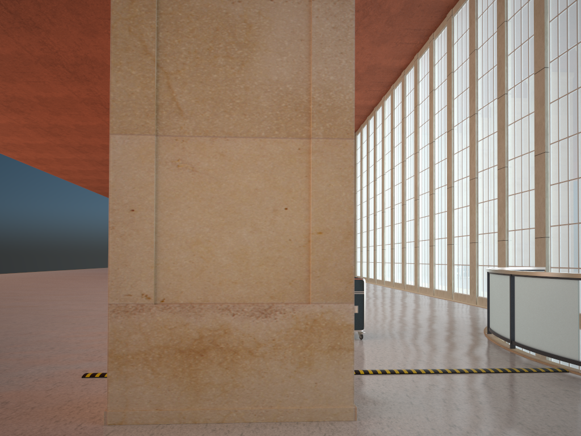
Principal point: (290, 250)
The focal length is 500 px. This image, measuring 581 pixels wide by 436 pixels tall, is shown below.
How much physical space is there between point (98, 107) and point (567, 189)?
1787 inches

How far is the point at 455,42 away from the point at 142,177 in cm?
2930

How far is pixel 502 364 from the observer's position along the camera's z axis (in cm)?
967

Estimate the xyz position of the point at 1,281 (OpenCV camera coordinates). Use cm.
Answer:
(-2512, 264, 4362)

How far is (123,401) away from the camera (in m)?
6.09

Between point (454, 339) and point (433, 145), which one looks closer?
point (454, 339)

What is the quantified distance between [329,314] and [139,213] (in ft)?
8.72

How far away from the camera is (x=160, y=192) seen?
20.3 ft

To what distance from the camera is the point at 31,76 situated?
42.5 meters

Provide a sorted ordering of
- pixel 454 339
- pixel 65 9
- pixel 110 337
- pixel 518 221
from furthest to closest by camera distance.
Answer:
pixel 65 9 > pixel 518 221 > pixel 454 339 > pixel 110 337

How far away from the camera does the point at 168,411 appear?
20.0 ft

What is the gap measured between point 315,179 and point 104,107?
50.6 metres

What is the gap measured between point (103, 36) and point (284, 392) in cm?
3527

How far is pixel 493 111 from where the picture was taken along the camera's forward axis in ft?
83.4

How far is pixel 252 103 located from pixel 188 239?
188cm

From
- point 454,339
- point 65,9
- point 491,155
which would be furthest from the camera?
point 65,9

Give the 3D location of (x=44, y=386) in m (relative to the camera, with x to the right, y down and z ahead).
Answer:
(-3.84, 2.12, 7.83)

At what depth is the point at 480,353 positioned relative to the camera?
10708 millimetres

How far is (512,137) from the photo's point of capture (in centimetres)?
2358

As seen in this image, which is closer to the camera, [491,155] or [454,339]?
[454,339]

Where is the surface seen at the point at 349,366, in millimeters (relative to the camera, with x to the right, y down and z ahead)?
(741, 1444, 6278)

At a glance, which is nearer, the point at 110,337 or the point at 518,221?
the point at 110,337

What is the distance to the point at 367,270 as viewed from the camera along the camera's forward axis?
53515 mm
